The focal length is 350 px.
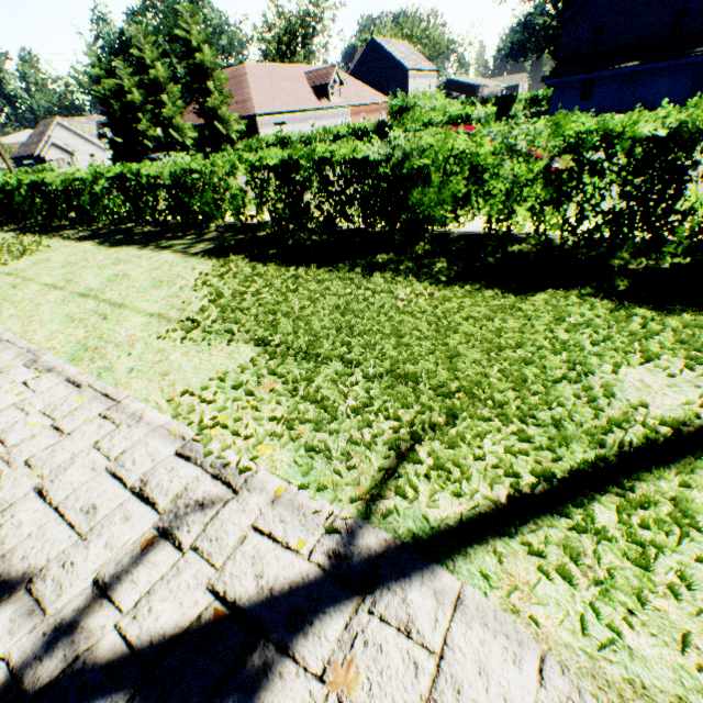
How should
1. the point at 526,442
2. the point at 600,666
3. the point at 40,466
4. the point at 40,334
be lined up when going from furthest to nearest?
1. the point at 40,334
2. the point at 40,466
3. the point at 526,442
4. the point at 600,666

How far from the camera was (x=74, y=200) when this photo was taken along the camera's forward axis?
41.2 feet

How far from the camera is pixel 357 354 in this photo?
382cm

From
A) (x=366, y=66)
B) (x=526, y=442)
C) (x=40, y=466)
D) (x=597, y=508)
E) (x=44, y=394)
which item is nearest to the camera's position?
(x=597, y=508)

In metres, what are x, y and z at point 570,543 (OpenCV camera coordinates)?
(1.19, 1.04, 1.91)

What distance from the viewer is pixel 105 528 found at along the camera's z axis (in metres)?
2.42

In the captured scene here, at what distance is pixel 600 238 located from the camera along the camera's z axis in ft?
15.7

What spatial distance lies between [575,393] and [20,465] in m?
4.77

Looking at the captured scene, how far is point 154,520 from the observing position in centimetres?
244

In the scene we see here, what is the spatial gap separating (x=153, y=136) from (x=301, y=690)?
134 ft

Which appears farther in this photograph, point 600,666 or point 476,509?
point 476,509

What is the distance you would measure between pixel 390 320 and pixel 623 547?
117 inches

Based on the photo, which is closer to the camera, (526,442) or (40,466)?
(526,442)

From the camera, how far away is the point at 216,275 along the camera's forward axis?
6.53 metres

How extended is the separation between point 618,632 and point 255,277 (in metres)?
6.14

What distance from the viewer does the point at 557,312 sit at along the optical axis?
3967 millimetres

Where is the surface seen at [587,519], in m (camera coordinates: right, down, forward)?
(1.38, 0.98, 2.06)

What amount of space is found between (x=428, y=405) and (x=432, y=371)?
0.50 m

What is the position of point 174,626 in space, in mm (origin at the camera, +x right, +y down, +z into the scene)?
(-950, 1474, 1883)

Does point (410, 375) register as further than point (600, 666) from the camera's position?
Yes

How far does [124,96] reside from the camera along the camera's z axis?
33.2 metres

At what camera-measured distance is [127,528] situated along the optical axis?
7.88 feet

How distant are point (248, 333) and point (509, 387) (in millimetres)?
3135
